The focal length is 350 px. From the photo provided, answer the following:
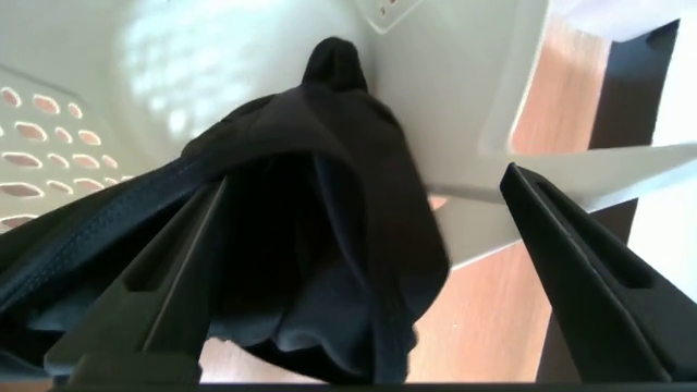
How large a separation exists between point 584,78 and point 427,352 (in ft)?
1.410

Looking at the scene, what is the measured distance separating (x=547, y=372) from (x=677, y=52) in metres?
0.418

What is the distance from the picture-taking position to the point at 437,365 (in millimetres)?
486

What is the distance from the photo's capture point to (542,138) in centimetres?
48.4

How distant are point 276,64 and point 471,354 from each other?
0.459 meters

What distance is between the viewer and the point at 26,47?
301 mm

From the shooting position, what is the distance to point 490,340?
19.31 inches

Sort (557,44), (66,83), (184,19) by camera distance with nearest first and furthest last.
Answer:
(66,83), (184,19), (557,44)

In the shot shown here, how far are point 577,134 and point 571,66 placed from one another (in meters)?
0.092

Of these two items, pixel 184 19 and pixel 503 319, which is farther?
pixel 503 319

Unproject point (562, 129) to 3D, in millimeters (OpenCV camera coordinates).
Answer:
(291, -92, 485)

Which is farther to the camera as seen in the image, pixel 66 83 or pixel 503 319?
pixel 503 319

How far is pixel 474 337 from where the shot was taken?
489mm

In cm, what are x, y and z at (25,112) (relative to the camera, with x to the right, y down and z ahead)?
(-25.7, -6.6, 27.8)

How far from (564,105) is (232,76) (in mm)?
436

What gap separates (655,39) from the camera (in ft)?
1.371

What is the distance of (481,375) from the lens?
49.2 cm

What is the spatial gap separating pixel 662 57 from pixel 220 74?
50.7 cm

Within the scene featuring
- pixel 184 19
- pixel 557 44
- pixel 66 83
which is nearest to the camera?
pixel 66 83

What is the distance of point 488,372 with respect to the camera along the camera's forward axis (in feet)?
1.614

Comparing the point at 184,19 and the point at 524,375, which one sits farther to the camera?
the point at 524,375

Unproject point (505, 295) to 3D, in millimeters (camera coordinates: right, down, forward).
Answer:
(216, 137, 490)

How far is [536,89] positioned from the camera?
486 mm
